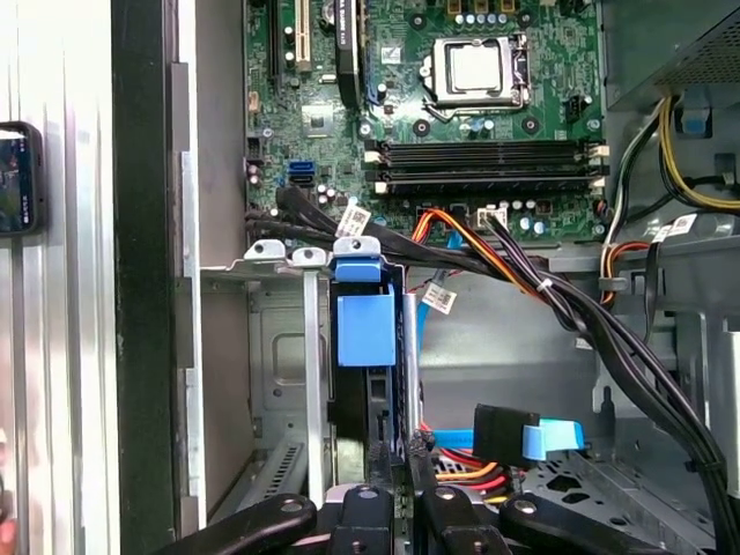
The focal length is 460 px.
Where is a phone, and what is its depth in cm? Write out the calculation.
Location: (21, 187)
Opposite edges: (21, 123), (21, 234)
Size in pixels = 234 - 123 = 111 px
Real size ≈ 7.8 cm
Distance from the camera = focal length × real size / size in pixels = 460 × 7.8 / 111 = 32.3 cm
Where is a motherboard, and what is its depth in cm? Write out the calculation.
Location: (399, 109)
Opposite edges: (246, 121), (602, 121)
Size in pixels = 602 - 246 = 356 px
Real size ≈ 24.6 cm
Distance from the camera = focal length × real size / size in pixels = 460 × 24.6 / 356 = 31.8 cm
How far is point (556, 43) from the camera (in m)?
0.316
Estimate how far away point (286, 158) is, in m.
0.312
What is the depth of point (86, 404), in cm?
32.8
